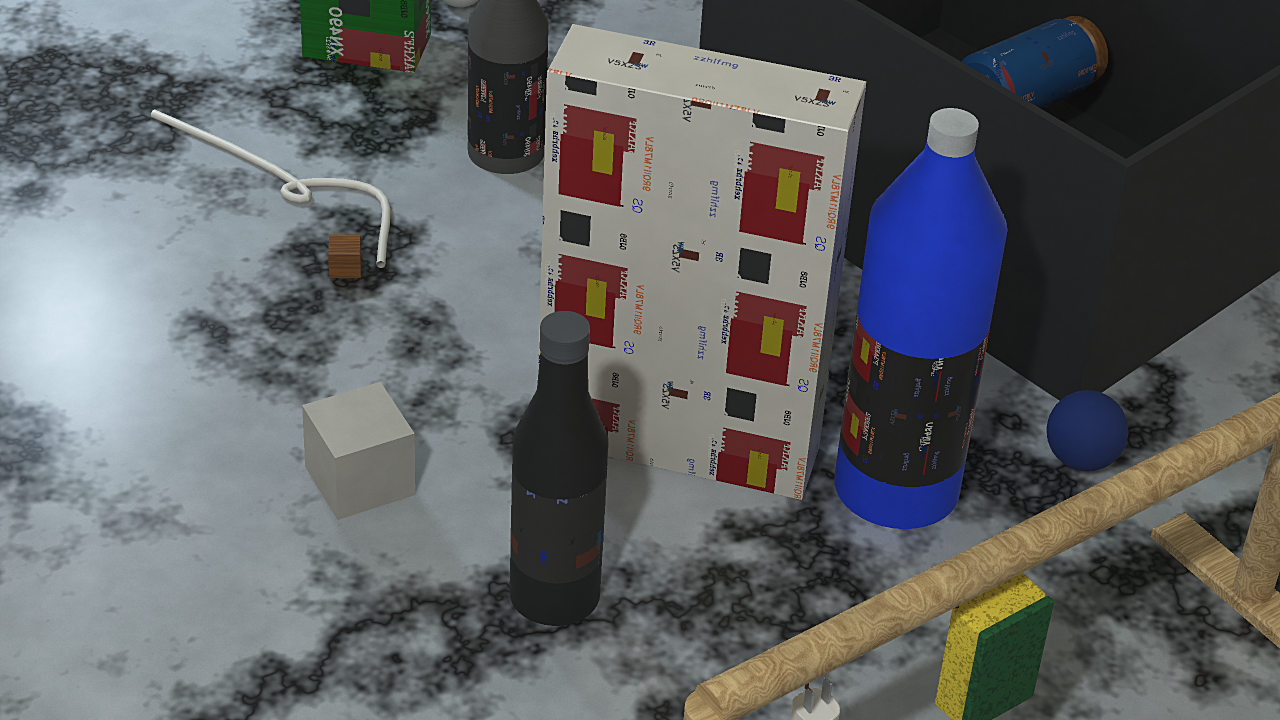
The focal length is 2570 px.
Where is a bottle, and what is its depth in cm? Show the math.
Pixel: (921, 333)
Edge pixels: (857, 307), (989, 329)
Size in pixels = sqrt((989 - 857)**2 + (329 - 307)**2) = 134 px
Actual size ~ 8.6 cm
Distance from the camera = focal length * actual size / size in pixels = 2570 * 8.6 / 134 = 164.9 cm
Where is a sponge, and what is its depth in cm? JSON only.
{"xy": [994, 650], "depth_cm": 148.9}
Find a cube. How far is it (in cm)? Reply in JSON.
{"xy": [344, 256], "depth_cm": 192.1}
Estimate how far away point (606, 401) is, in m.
1.768
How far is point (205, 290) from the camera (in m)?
1.917
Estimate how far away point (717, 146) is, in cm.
160.5
